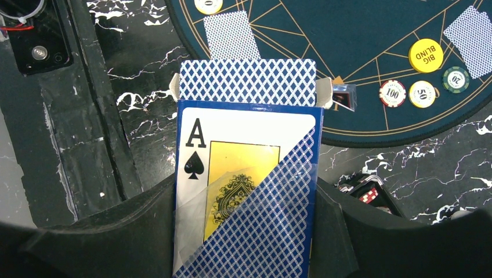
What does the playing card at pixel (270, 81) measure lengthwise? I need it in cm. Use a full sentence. The maximum extent of the playing card at pixel (270, 81) is roughly 6.1 cm.
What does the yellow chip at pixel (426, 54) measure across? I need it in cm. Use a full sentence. The yellow chip at pixel (426, 54) is approximately 5.1 cm in width.
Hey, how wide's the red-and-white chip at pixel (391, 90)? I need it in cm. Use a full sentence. Measured across, the red-and-white chip at pixel (391, 90) comes to 4.0 cm.
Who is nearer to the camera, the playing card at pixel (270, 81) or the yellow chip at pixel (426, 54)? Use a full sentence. Of the playing card at pixel (270, 81) and the yellow chip at pixel (426, 54), the lower depth value goes to the playing card.
